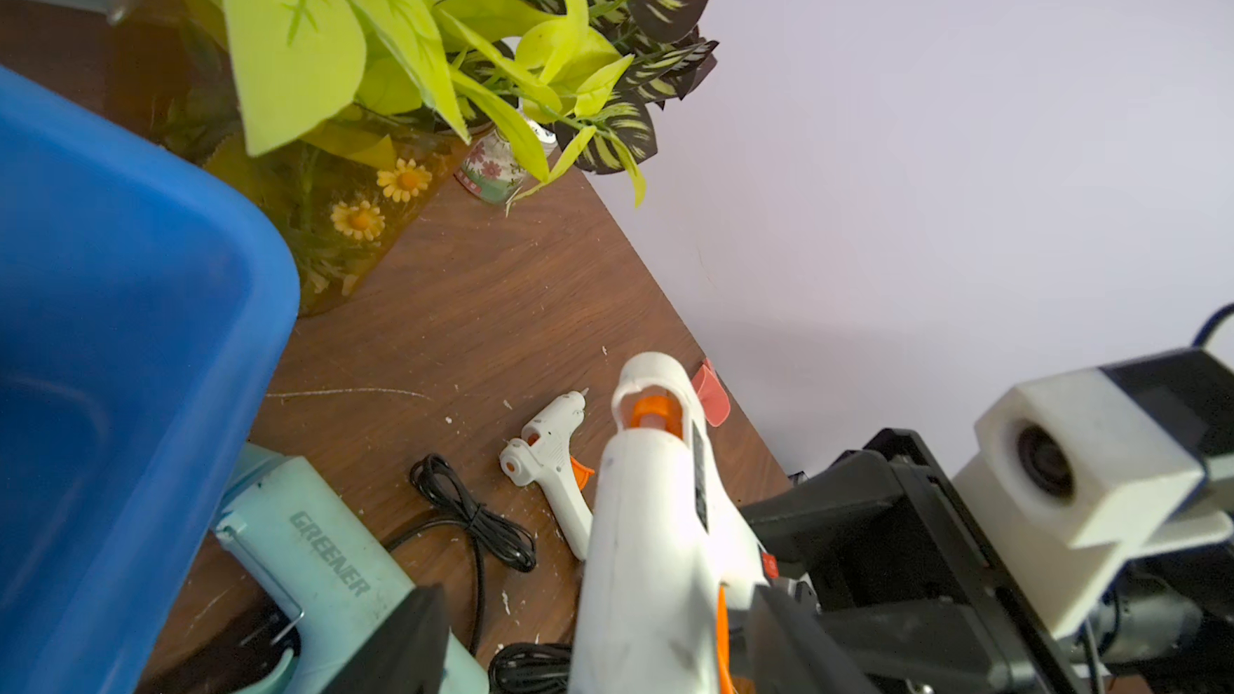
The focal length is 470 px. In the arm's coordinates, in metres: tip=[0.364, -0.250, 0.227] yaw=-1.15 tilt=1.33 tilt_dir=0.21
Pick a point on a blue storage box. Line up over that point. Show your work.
Blue storage box: pixel (109, 279)
Spot straight below the gripper: (587, 596)
Offset right in the picture ~ -0.128 m
Offset up in the picture ~ 0.101 m
Picture right, in the arm's axes = (cos(yaw), sin(yaw)) = (cos(-1.15), sin(-1.15)) = (0.408, -0.913)
Picture up, in the arm's axes = (-sin(yaw), cos(yaw)) = (0.913, 0.408)
Move = offset right * picture right + offset up * picture up = -0.128 * (0.408, -0.913) + 0.101 * (0.913, 0.408) = (0.040, 0.158) m
Target = tip + move = (0.364, -0.250) + (0.040, 0.158) = (0.404, -0.092) m
Length of the move = sqrt(0.040**2 + 0.158**2) = 0.163 m
Already lined up (within 0.02 m)? 0.163 >= 0.02, so no
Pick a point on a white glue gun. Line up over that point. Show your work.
White glue gun: pixel (535, 460)
Spot straight below the gripper: (587, 596)
Offset right in the picture ~ 0.107 m (measured parallel to the ground, though from here the point appears left of the landing spot)
Offset up in the picture ~ 0.151 m
Picture right, in the arm's axes = (cos(yaw), sin(yaw)) = (cos(-1.15), sin(-1.15)) = (0.408, -0.913)
Picture up, in the arm's axes = (-sin(yaw), cos(yaw)) = (0.913, 0.408)
Move = offset right * picture right + offset up * picture up = 0.107 * (0.408, -0.913) + 0.151 * (0.913, 0.408) = (0.182, -0.036) m
Target = tip + move = (0.364, -0.250) + (0.182, -0.036) = (0.546, -0.286) m
Length of the move = sqrt(0.182**2 + (-0.036)**2) = 0.186 m
Already lined up (within 0.02 m)? 0.186 >= 0.02, so no
